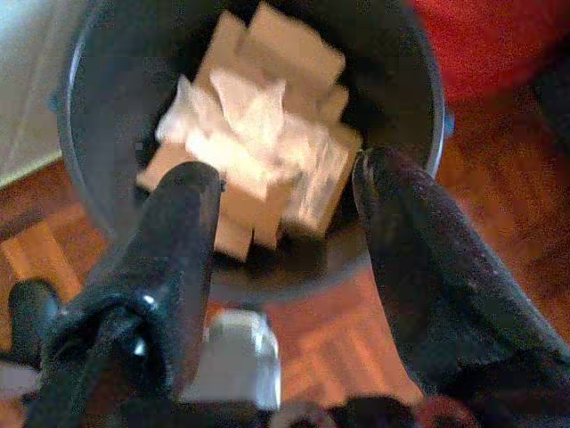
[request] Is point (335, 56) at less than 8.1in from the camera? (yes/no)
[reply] No
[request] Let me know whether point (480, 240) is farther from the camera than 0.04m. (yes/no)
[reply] Yes
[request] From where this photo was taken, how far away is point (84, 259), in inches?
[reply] I'd estimate 22in.
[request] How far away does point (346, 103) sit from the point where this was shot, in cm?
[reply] Approximately 39cm.
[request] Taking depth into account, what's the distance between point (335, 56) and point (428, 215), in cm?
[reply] Roughly 33cm in a straight line.
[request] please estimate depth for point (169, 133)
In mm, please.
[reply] Looks like 398mm.
